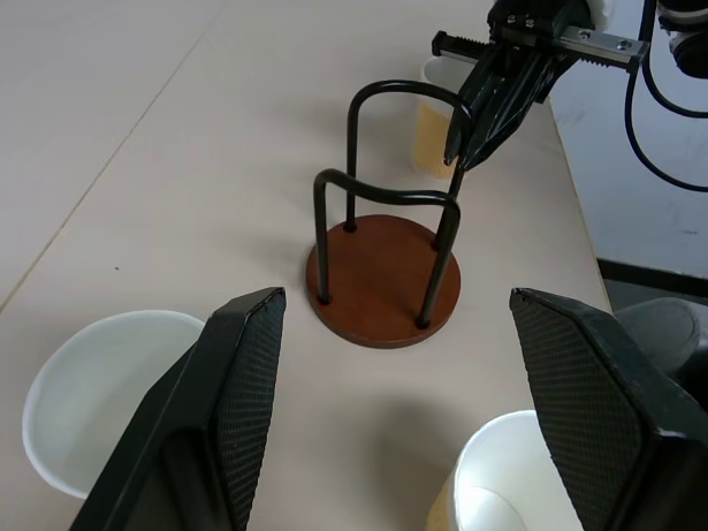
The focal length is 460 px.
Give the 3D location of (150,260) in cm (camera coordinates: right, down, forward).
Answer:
(-13.7, -0.3, 30.5)

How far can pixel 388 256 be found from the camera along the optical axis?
322 mm

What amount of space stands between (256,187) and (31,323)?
0.571ft

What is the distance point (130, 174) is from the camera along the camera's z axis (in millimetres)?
349

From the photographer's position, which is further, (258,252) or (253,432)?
(258,252)

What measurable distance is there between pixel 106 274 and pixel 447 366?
22.8 centimetres

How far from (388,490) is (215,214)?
0.218m

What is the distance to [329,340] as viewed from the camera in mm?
284

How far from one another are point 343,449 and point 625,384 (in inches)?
8.07

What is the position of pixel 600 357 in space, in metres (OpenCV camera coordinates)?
(0.037, 0.014, 0.069)

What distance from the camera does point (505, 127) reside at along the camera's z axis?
0.801 ft

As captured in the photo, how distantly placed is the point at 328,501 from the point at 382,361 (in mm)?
85

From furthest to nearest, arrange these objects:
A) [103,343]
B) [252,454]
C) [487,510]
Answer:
[487,510] > [103,343] > [252,454]

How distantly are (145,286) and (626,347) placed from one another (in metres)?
0.285

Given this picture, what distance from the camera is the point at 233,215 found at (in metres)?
0.335

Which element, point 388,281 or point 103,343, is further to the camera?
point 388,281

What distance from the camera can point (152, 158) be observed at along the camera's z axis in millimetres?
362

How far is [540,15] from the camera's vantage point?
229 mm

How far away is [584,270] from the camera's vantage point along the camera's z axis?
0.350 m

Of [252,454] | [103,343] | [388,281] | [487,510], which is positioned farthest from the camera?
[388,281]

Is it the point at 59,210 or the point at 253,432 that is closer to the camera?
the point at 253,432

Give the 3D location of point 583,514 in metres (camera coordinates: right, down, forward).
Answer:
(0.037, 0.040, 0.073)

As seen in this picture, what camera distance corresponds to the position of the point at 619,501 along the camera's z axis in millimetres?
64
